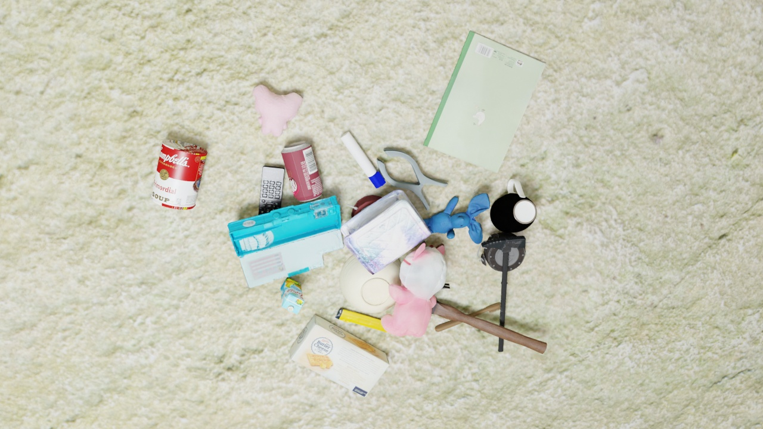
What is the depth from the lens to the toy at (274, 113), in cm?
108.5
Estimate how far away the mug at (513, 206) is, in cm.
118.2
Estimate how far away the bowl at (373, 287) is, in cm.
121.3
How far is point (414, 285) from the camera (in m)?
1.14
